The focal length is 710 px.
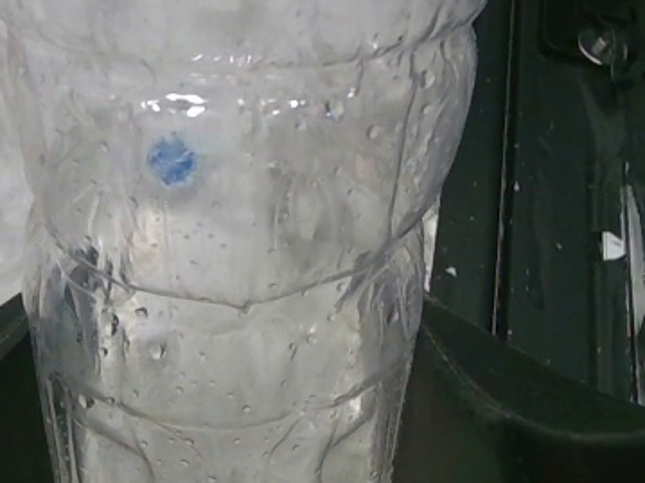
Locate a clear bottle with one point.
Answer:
(239, 282)

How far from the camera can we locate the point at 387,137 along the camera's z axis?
2.74 inches

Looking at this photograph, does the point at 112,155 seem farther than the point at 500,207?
No

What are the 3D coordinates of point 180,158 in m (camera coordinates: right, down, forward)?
(-0.013, -0.008, 0.064)

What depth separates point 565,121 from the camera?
404 mm

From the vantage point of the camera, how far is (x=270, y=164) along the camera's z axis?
65 mm

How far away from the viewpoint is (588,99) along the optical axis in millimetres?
412

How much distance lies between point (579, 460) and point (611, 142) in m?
0.386

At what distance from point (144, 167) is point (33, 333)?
4.8cm

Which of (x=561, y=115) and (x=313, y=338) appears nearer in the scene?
(x=313, y=338)

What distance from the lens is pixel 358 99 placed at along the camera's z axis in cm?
6.5

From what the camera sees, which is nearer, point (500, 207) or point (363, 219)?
point (363, 219)

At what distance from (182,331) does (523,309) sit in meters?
0.296

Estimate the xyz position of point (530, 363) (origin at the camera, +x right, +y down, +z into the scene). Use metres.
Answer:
(0.026, 0.015, 0.094)

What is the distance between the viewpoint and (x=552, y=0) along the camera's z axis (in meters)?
0.438

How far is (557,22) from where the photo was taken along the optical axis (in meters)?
0.431

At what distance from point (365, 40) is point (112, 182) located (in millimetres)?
27

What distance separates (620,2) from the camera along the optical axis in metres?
0.445
